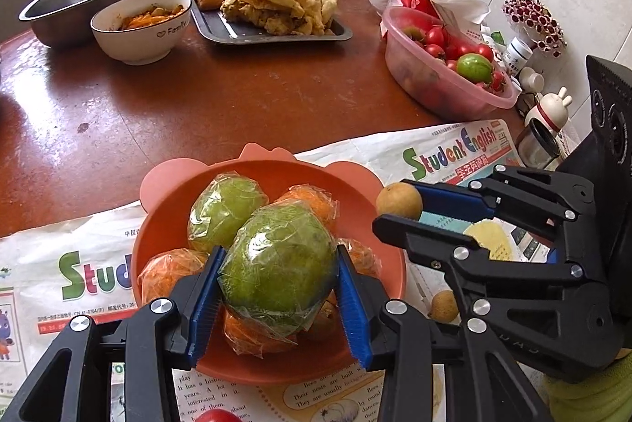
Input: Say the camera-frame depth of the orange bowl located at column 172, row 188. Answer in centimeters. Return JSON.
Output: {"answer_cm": 15.8}
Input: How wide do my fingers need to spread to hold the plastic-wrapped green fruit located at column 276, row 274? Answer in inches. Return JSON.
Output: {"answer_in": 1.5}
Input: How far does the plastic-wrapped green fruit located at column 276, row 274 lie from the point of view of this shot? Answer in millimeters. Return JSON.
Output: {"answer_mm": 89}
